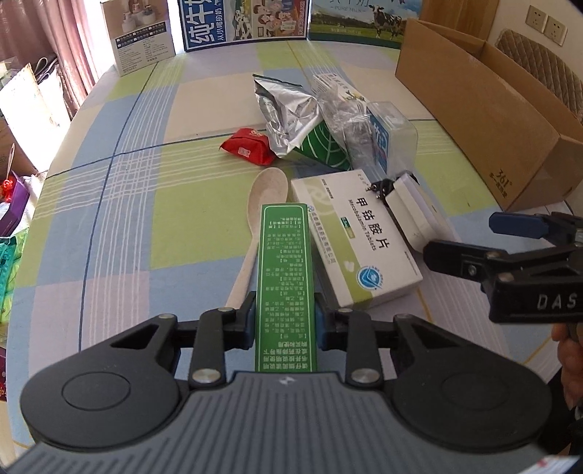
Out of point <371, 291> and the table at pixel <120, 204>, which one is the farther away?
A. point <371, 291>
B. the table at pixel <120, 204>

B. the table at pixel <120, 204>

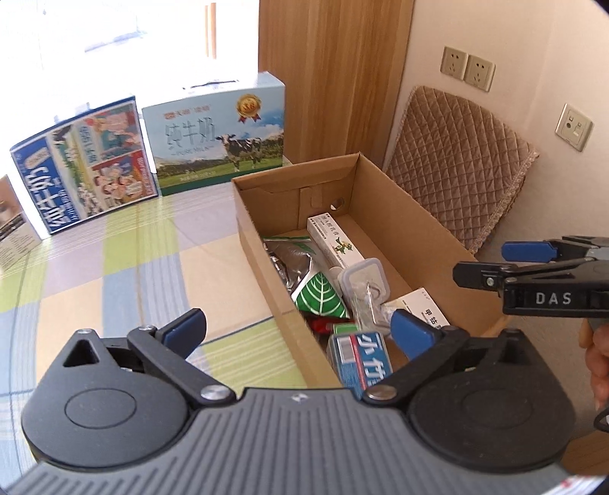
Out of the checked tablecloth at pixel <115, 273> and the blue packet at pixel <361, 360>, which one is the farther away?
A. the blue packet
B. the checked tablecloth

B. the checked tablecloth

